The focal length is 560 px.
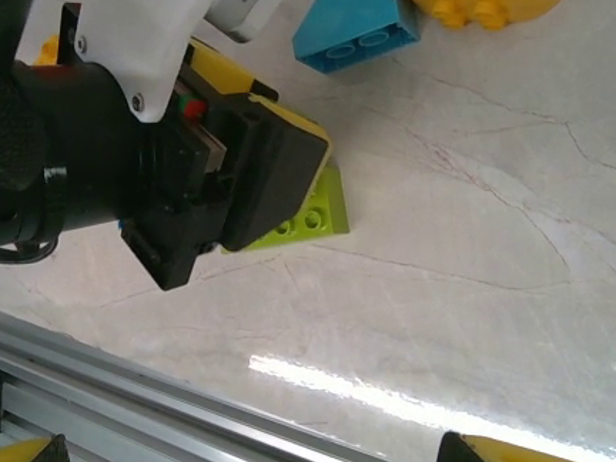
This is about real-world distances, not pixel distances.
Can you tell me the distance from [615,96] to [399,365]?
140 mm

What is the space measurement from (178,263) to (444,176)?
127 mm

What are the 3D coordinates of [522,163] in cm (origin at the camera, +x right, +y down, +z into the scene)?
(8.7, -2.7, 24.2)

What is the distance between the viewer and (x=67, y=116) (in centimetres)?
16.1

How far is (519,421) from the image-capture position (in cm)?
24.3

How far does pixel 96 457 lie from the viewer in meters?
0.358

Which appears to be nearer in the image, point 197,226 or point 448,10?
point 197,226

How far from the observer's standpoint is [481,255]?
0.249 m

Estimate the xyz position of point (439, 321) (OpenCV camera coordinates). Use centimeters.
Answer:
(5.8, 4.1, 25.7)

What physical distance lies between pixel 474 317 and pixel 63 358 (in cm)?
27.6

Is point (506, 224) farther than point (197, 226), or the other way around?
point (506, 224)

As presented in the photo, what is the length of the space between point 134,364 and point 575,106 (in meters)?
0.272

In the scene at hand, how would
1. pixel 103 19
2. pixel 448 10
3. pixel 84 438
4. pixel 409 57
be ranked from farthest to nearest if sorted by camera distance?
pixel 84 438 > pixel 409 57 > pixel 448 10 > pixel 103 19

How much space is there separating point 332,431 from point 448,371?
0.221 feet

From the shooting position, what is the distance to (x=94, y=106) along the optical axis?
0.168 meters

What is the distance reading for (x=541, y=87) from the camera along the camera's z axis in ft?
0.783

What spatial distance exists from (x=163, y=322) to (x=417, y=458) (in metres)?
0.160

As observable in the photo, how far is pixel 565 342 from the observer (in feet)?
0.773

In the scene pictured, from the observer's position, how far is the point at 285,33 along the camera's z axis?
0.950 feet

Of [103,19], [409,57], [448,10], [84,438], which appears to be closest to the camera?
[103,19]

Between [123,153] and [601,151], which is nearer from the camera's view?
[123,153]

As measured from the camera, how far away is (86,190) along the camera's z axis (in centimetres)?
17.0

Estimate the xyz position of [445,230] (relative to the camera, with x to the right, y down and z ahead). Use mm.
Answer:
(60, 0, 256)
